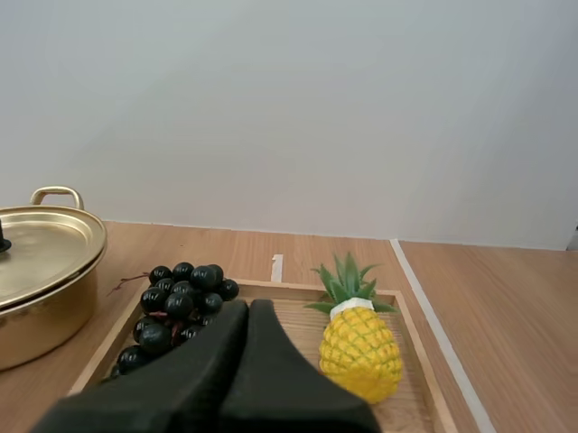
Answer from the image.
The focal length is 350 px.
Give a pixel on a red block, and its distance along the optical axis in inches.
The camera can't see the red block from here.
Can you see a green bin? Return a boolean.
false
Point to the yellow toy pineapple.
x=360, y=346
